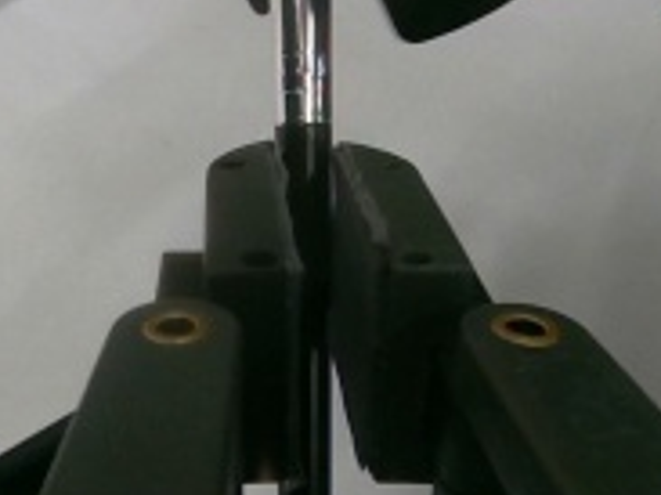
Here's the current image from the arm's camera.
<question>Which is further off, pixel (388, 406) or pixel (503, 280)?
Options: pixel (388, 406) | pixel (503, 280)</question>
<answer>pixel (503, 280)</answer>
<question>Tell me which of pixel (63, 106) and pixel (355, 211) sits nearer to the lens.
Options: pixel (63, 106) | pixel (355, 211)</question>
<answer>pixel (355, 211)</answer>
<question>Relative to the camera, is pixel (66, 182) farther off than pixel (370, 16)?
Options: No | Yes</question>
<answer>No</answer>
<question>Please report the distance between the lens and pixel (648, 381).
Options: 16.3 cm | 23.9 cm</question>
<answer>23.9 cm</answer>
